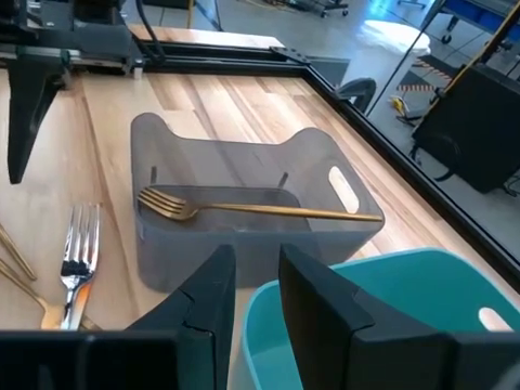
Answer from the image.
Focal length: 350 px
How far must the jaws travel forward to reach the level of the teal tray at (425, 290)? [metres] 0.146 m
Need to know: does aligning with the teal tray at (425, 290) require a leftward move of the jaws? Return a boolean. false
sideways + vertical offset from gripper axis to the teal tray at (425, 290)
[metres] 0.152 m to the right, then 0.118 m down
